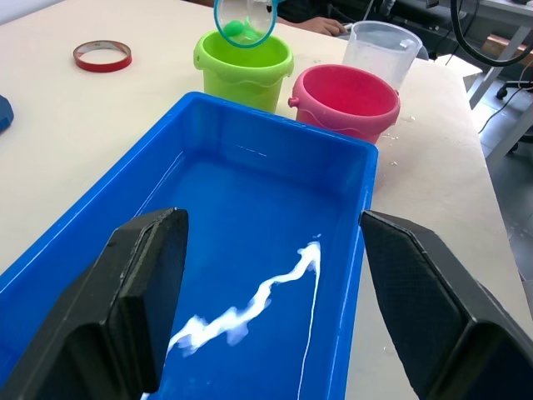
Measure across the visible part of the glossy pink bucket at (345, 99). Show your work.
True size ≈ 10.7 cm
Opposite edges: (295, 85), (398, 115)
Size in pixels = √((398 − 295)² + (115 − 85)²) = 107 px
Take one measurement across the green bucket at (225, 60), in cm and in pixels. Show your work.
True size ≈ 9.7 cm
Opposite edges: (194, 51), (282, 77)
Size in pixels = √((282 − 194)² + (77 − 51)²) = 92 px
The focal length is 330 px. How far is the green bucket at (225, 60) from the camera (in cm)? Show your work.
Distance from the camera = focal length × true size / size in pixels = 330 × 9.7 / 92 = 34.8 cm
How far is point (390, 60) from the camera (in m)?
0.42
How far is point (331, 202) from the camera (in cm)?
32.5
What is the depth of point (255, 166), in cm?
33.4
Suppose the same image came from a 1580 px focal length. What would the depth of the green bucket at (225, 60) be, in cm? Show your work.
Distance from the camera = focal length × true size / size in pixels = 1580 × 9.7 / 92 = 166.6 cm
